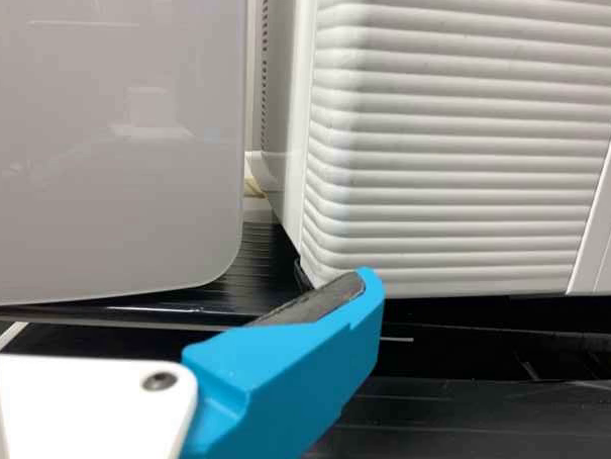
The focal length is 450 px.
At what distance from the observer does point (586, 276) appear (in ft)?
0.720

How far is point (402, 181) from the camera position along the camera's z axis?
0.195 m

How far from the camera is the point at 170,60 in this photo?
20.3cm

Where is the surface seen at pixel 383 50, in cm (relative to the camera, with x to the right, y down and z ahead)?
(3.0, -6.8, 17.4)

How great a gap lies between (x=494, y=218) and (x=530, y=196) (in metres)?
0.018

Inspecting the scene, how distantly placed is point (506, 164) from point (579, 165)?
3.3cm

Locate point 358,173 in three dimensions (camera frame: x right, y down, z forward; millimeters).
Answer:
(22, -24, 192)

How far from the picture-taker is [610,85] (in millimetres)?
187

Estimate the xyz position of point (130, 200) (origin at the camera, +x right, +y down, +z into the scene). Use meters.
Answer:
(-0.087, -0.014, 0.225)

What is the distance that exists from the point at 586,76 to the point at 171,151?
0.183 metres

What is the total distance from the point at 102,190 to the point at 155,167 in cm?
2.8

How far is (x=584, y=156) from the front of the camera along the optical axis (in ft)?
0.651

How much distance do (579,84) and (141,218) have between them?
206mm

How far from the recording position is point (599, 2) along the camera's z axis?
0.173 metres

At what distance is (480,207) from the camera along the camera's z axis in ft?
0.663

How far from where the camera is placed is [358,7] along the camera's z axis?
0.169 metres

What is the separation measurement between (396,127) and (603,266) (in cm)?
12.3

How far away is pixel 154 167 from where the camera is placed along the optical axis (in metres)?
0.221
